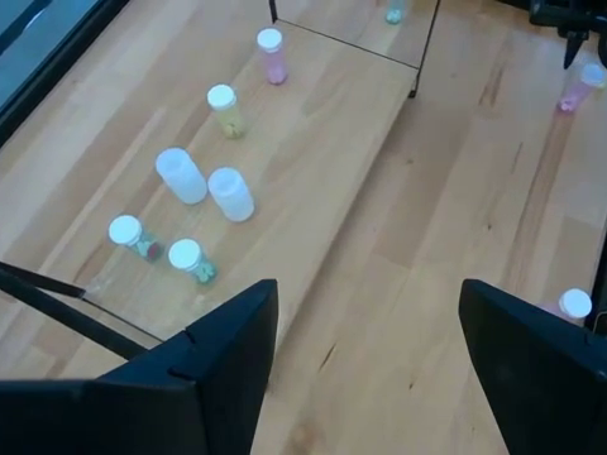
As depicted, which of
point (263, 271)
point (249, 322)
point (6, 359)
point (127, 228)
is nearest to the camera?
point (249, 322)

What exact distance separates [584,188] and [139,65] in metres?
0.600

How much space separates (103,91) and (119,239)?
0.294m

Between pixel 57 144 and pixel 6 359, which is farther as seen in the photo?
pixel 57 144

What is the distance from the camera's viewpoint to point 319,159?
1.491 feet

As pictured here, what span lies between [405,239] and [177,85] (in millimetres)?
363

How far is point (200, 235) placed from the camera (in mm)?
430

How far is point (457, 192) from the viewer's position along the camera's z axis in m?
0.478

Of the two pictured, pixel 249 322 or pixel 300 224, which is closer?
pixel 249 322

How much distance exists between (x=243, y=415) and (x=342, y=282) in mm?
372

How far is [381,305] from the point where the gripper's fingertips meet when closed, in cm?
33.9

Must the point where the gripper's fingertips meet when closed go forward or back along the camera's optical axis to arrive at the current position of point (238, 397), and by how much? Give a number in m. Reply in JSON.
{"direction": "back", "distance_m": 0.032}

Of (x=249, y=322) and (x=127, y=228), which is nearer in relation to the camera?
(x=249, y=322)

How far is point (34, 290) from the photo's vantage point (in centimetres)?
27.3

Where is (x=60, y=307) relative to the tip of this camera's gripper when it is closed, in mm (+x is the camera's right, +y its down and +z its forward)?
(-172, 31, 161)

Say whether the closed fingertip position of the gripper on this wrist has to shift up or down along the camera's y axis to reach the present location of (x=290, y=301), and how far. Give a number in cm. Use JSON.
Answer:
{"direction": "down", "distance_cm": 5.2}

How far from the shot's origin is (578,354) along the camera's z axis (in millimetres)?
62

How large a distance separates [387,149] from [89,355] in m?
0.406

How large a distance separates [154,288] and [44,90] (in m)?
0.345

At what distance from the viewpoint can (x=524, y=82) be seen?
53.0cm

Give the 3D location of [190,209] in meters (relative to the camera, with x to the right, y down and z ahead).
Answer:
(-0.119, -0.019, 0.441)

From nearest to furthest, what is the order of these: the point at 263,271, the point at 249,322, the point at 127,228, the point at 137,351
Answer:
1. the point at 249,322
2. the point at 137,351
3. the point at 127,228
4. the point at 263,271

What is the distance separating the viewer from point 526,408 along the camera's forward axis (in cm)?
7.1

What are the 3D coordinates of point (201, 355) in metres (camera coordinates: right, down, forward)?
(-0.016, 0.021, 0.066)

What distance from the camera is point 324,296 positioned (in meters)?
0.442

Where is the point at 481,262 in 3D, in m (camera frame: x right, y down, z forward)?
(0.199, 0.039, 0.445)

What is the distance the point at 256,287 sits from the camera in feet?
0.327
